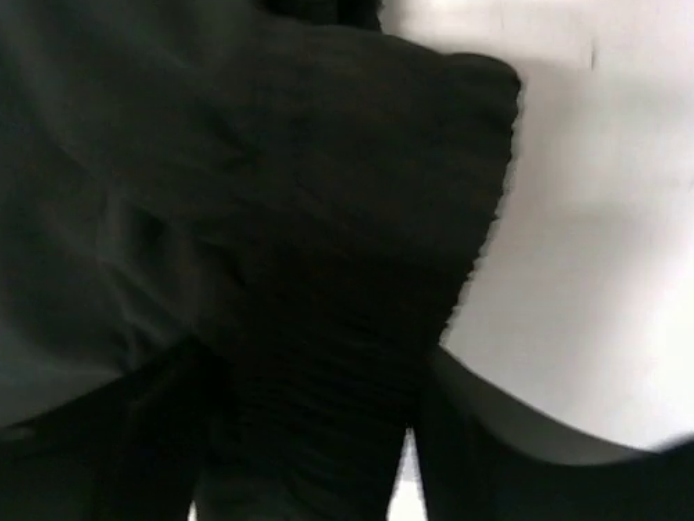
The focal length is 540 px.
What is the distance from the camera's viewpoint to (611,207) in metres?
0.116

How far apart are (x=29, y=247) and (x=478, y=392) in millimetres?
138

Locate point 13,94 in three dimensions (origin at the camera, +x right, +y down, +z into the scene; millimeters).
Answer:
(-85, -42, 137)

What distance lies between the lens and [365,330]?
12.2 centimetres

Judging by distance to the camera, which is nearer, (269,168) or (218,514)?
(269,168)

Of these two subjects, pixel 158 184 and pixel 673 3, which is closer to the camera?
pixel 673 3

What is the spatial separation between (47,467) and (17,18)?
11.1 cm

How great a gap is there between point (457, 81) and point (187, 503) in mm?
107

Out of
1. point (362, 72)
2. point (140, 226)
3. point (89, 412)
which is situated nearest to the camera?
point (89, 412)

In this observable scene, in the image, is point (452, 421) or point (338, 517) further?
point (338, 517)

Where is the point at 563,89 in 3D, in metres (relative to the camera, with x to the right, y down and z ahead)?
(0.042, -0.033, 0.107)

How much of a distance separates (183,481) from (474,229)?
0.272 ft

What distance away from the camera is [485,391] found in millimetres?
97

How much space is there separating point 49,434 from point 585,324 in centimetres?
11.6

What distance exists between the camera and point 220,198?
121 millimetres

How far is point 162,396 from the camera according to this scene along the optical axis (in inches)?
3.95

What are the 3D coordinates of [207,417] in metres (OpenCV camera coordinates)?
(-0.035, 0.039, 0.134)

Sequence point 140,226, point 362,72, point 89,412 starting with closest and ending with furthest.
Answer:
point 89,412 < point 362,72 < point 140,226

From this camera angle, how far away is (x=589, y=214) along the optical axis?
0.387 ft

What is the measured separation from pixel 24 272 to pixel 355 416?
0.372 feet

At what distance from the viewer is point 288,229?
0.389ft

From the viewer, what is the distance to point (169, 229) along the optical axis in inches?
5.08

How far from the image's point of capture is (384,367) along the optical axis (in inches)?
4.86
